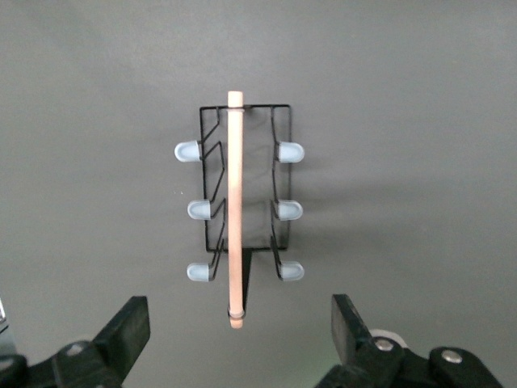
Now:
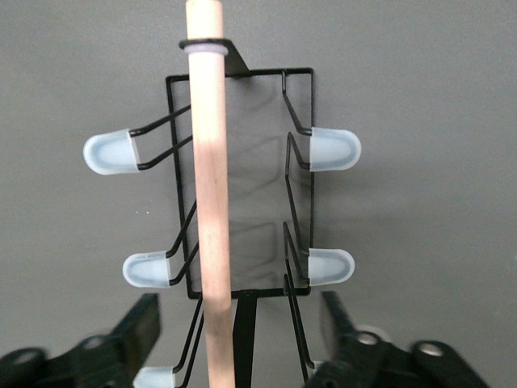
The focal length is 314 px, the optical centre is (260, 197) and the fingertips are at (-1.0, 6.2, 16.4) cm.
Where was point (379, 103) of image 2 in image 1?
[331, 126]
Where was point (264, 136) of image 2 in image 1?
[259, 145]
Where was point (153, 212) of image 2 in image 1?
[186, 192]
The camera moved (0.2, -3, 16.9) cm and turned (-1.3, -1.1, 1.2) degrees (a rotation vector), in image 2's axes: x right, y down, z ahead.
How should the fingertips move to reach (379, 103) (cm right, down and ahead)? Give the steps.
Match in image 1: (331, 126)
Lens distortion: small
Corrected for the turn = (331, 126) rotated by (1.3, 1.1, -1.2) degrees = (336, 117)
Disparity in x = 336 - 379 = -43 px
Pixels from centre = 336 - 260 = 76 px
Depth = (focal length · move right - pixels from centre · move ahead) / disparity = (314 · 0.2 - 76 · 16.9) / (-43) = (62.8 - 1284.4) / (-43) = -1221.6 / (-43) = 28.4 cm
Right of the camera = (x - centre x) · depth / focal length = (379 - 260) · 28.4 / 314 = 10.8 cm
Down from the camera = (y - centre y) · depth / focal length = (103 - 197) · 28.4 / 314 = -8.5 cm
From the fingertips = (right, down, depth) - fingertips = (10.8, -8.5, 28.4) - (-1.0, 6.2, 16.4) = (11.8, -14.7, 12.0) cm
Between the fingers? no
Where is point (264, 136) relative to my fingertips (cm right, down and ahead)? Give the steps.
Match in image 1: (259, 145)
Lens distortion: small
Corrected for the turn = (259, 145) rotated by (1.3, 1.1, -1.2) degrees = (264, 138)
Disparity in y = 138 - 136 = 2 px, too small to triangulate
Depth by eye ≈ 29.4 cm
Right of the camera = (x - centre x) · depth / focal length = (264 - 260) · 29.4 / 314 = 0.4 cm
Down from the camera = (y - centre y) · depth / focal length = (136 - 197) · 29.4 / 314 = -5.7 cm
From the fingertips = (right, down, depth) - fingertips = (0.4, -5.7, 29.4) - (-1.0, 6.2, 16.4) = (1.4, -11.9, 13.0) cm
Between the fingers? no
